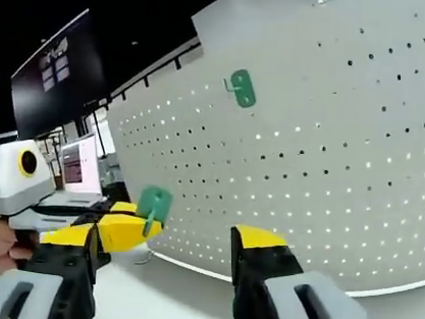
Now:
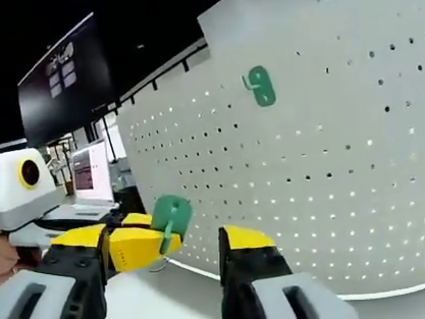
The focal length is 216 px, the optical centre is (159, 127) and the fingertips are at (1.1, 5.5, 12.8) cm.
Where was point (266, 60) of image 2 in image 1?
[251, 62]
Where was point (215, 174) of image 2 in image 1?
[198, 170]
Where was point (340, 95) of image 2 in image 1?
[322, 98]
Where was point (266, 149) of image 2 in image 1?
[248, 147]
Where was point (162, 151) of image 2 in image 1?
[149, 146]
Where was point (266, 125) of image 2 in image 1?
[248, 125]
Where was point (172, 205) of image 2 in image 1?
[155, 195]
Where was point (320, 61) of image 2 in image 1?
[307, 64]
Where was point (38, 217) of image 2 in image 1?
[34, 203]
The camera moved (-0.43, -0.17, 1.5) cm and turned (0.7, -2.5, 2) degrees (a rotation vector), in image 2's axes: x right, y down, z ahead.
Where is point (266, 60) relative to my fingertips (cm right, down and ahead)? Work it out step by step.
In image 1: (251, 62)
Lens distortion: too large to triangulate
Estimated depth ≈ 20.6 cm
Right of the camera ≈ 11.5 cm
Down from the camera ≈ -7.2 cm
Offset = (right, down, depth) - fingertips = (11.5, -7.2, 20.6) - (1.1, 5.5, 12.8) = (10.4, -12.7, 7.8) cm
Between the fingers? no
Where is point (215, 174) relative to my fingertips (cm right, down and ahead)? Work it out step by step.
In image 1: (198, 170)
Lens distortion: small
Corrected for the turn = (198, 170) rotated by (-0.7, 2.5, -2) degrees = (209, 172)
Parallax in x = 209 - 215 = -6 px, too small to triangulate
Estimated depth ≈ 29.7 cm
Right of the camera ≈ 8.0 cm
Down from the camera ≈ 6.8 cm
Offset = (right, down, depth) - fingertips = (8.0, 6.8, 29.7) - (1.1, 5.5, 12.8) = (6.9, 1.3, 16.9) cm
Between the fingers? no
